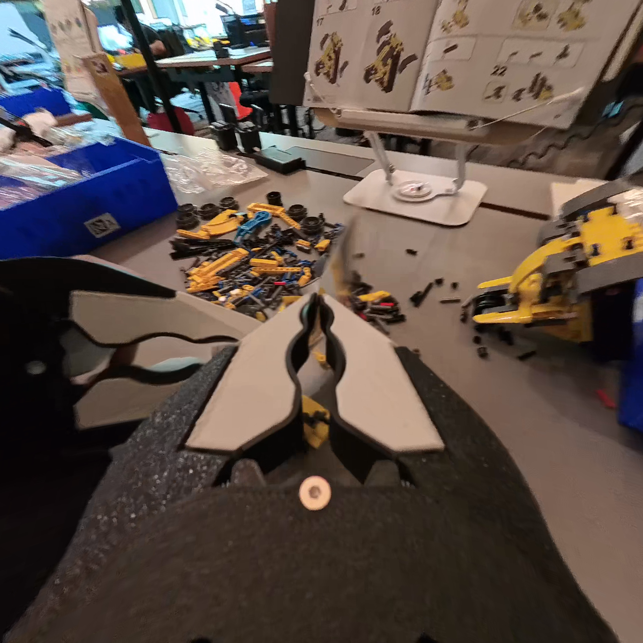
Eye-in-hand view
Of the partly built yellow model located at x=556, y=278 and the white stand located at x=442, y=206, the more distant from the viewpoint is the white stand.
Along the camera's viewing axis, the surface at x=88, y=3 is 161.8 in out.
In camera coordinates, the blue bin located at x=87, y=202 has a depth of 17.0 in.
Along the camera's viewing axis, the surface at x=579, y=361 is 10.3 in out.
As far as I can tell, the surface at x=419, y=607 is 1.5 in from the camera.
The distance between the camera and the surface at x=29, y=251 comes out to 16.2 in.
The distance from the partly built yellow model located at x=556, y=278 to the blue bin located at x=87, y=202 is 24.7 in.
The camera sees the surface at x=60, y=357 at a depth of 4.9 in.
